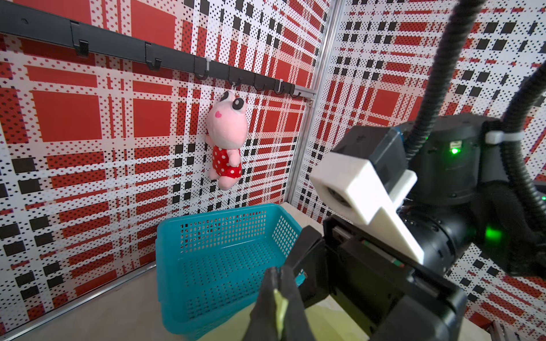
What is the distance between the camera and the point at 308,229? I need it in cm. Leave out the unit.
16.3
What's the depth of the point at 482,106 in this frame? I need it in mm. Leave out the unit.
479
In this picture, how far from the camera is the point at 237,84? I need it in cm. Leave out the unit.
45.4
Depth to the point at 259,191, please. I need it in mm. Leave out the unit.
778
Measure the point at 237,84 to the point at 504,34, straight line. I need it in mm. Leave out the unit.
635
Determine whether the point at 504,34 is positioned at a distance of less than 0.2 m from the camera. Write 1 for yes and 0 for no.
0
